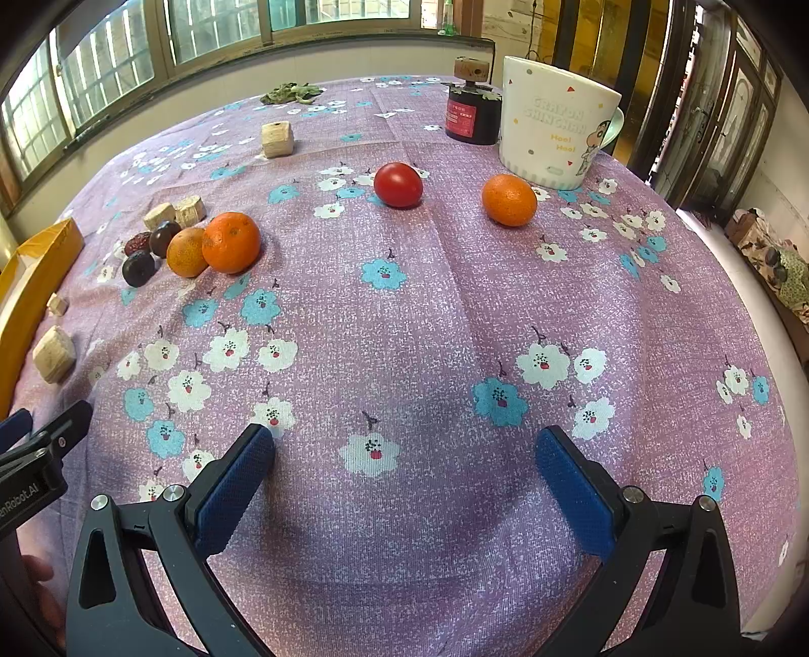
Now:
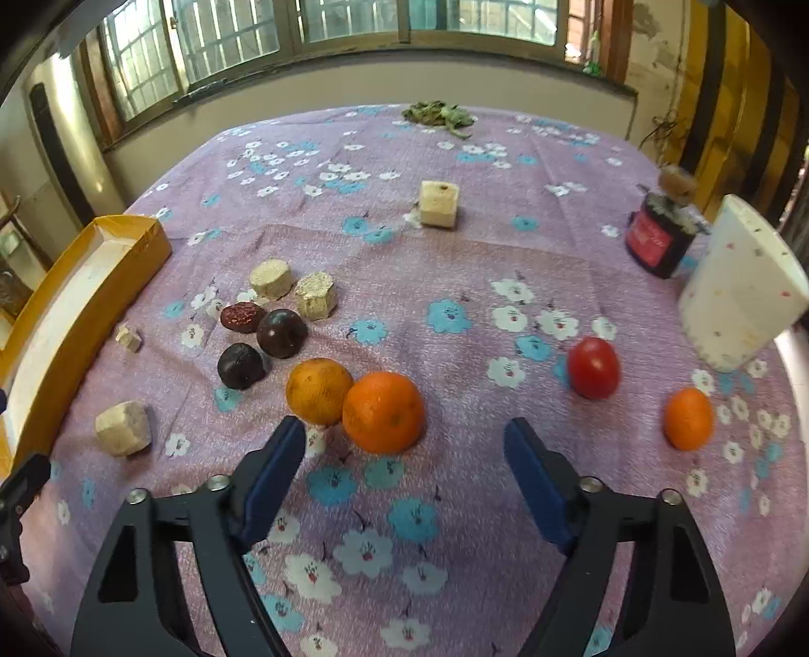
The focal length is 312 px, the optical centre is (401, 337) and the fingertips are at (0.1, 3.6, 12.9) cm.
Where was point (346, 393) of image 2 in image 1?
[203, 233]
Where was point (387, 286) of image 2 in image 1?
[240, 194]
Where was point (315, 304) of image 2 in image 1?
[189, 213]
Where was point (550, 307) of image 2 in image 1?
[367, 173]
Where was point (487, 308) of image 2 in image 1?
[314, 183]
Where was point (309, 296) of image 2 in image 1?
[184, 209]
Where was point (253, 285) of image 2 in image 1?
[146, 222]
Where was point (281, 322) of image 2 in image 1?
[165, 226]
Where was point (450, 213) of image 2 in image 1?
[284, 139]
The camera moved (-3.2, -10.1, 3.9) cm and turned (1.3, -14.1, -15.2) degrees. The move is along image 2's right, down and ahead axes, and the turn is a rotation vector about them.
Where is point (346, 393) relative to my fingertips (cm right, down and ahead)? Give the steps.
Match in image 1: (203, 233)
Lens distortion: too large to triangulate
Depth ≈ 13.3 cm
Right of the camera = (x − centre x) × depth ÷ focal length = (346 − 401) × 13.3 ÷ 312 = -2.3 cm
Down from the camera = (y − centre y) × depth ÷ focal length = (393 − 337) × 13.3 ÷ 312 = 2.4 cm
Offset = (right, down, depth) − fingertips = (-2.3, 2.4, 13.3) − (0.1, 3.6, 12.9) = (-2.4, -1.2, 0.4) cm
Between the fingers? maybe
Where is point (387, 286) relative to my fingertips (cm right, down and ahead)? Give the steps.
Match in image 1: (240, 194)
Lens distortion: too large to triangulate
Depth ≈ 19.1 cm
Right of the camera = (x − centre x) × depth ÷ focal length = (387 − 401) × 19.1 ÷ 312 = -0.9 cm
Down from the camera = (y − centre y) × depth ÷ focal length = (286 − 337) × 19.1 ÷ 312 = -3.1 cm
Offset = (right, down, depth) − fingertips = (-0.9, -3.1, 19.1) − (0.1, 3.6, 12.9) = (-1.0, -6.7, 6.2) cm
Between the fingers? no
